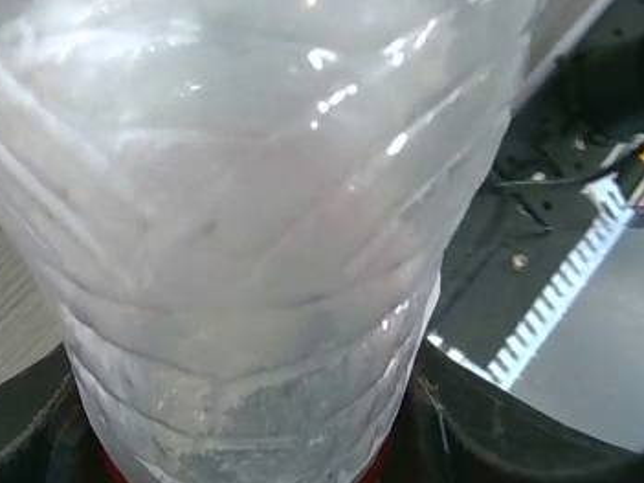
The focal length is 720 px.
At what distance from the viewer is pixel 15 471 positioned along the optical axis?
6.6cm

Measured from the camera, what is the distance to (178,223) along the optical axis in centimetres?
5.8

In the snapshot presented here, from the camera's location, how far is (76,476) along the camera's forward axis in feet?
0.29

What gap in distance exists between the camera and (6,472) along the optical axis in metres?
0.06

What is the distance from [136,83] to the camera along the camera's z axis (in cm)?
6.1

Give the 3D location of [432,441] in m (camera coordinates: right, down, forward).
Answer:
(0.012, 0.023, 0.083)

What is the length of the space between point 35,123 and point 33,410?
0.04 m

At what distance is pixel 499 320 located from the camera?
1.542ft

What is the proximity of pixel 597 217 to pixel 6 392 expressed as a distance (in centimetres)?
48.1

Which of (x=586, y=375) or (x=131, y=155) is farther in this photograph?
(x=586, y=375)

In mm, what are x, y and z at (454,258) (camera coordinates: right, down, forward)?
(82, 10, 458)

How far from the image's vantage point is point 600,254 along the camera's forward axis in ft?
1.68

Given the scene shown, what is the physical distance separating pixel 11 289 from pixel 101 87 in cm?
31.3

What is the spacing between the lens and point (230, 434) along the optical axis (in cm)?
6.3

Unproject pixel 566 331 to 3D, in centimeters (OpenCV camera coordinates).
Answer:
(16.2, 6.0, 49.4)

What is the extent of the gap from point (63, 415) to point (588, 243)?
1.552ft

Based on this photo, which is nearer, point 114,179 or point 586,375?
point 114,179

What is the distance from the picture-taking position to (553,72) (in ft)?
1.65

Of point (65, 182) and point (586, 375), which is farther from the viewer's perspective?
point (586, 375)

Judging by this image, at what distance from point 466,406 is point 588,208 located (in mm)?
451
